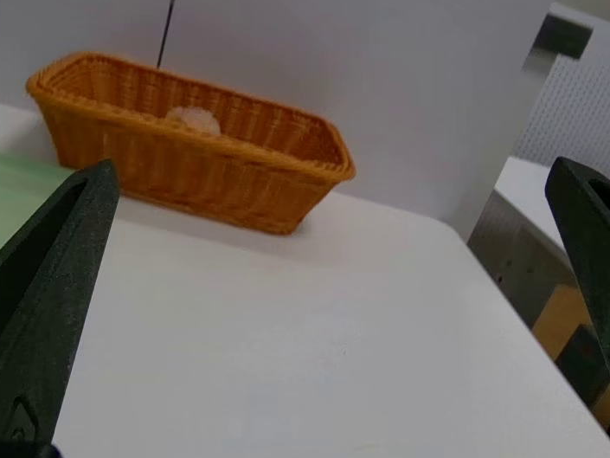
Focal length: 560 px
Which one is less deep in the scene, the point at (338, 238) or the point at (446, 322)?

Checking the point at (338, 238) against the point at (446, 322), the one with less depth is the point at (446, 322).

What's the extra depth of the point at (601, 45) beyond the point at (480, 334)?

Compared with the point at (480, 334), the point at (601, 45) is farther from the lens by 1.065 m.

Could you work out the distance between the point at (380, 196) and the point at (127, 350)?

From the point at (380, 196) to the point at (127, 350) it is 0.439 m.

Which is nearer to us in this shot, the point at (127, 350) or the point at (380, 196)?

Comparing how far the point at (127, 350) and the point at (380, 196) are from the camera, the nearer is the point at (127, 350).

